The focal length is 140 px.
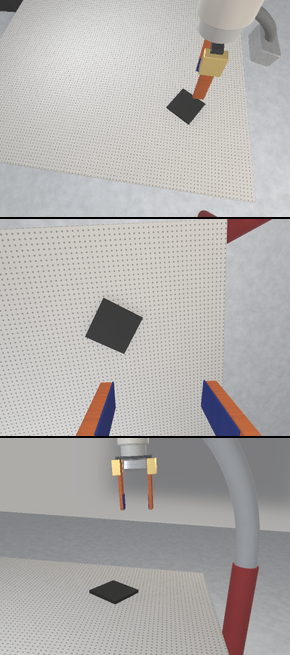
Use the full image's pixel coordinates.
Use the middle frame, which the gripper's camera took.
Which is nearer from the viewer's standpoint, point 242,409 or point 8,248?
point 8,248

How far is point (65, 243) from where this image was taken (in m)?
0.283

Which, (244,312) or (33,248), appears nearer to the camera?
(33,248)

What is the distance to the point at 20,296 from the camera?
0.293m

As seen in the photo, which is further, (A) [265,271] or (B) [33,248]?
(A) [265,271]

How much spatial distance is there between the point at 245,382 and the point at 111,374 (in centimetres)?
144.1

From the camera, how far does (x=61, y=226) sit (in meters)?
0.276

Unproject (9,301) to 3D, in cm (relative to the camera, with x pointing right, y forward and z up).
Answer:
(-27.6, 29.2, 5.2)

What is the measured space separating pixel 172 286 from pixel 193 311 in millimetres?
81

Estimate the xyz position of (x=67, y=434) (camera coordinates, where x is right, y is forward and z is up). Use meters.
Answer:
(-0.200, 0.368, -0.276)

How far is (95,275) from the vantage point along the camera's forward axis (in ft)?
0.986

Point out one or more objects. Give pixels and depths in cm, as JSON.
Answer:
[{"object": "tile", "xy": [113, 326], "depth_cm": 31.7}]

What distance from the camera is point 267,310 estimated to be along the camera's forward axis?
1.190 m

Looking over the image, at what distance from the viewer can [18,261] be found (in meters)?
0.280

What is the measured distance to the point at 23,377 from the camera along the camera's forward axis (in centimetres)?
32.6

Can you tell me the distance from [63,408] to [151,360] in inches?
9.64

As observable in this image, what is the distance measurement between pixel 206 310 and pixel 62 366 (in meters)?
0.362

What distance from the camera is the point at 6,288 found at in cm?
28.7
